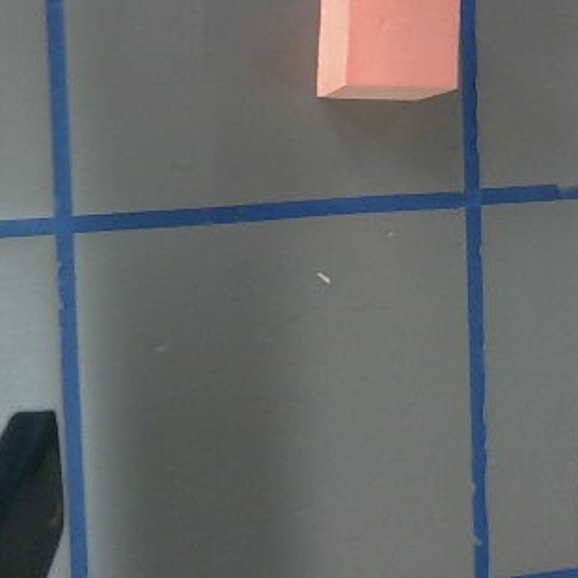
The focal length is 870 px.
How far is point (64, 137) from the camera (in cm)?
48.4
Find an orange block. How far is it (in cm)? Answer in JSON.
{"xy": [388, 23], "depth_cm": 44.6}
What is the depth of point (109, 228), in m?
0.491
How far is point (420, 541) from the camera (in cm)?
52.8
